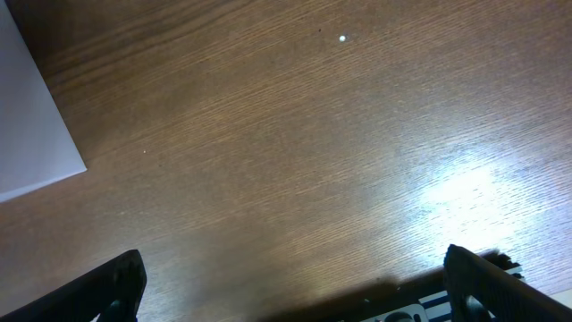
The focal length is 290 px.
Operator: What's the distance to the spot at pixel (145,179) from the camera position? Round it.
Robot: Approx. 30 cm.
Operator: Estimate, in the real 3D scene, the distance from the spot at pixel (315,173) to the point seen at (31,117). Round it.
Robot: Approx. 26 cm.
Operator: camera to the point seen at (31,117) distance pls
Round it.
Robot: Approx. 25 cm.
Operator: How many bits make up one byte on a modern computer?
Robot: Eight bits
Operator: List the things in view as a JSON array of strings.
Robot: ["brown wood-grain surface", "pale flat item with a corner", "black and grey object", "black gripper fingers"]
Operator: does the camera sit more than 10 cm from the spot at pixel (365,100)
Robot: Yes.
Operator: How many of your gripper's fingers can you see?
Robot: Two gripper fingers are visible.
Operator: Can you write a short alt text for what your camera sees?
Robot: A brown wood-grain surface with a pale flat item at the left, a dark object at the bottom, and black gripper fingers at the lower edge.
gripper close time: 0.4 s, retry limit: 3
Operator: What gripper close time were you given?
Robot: 0.4 s
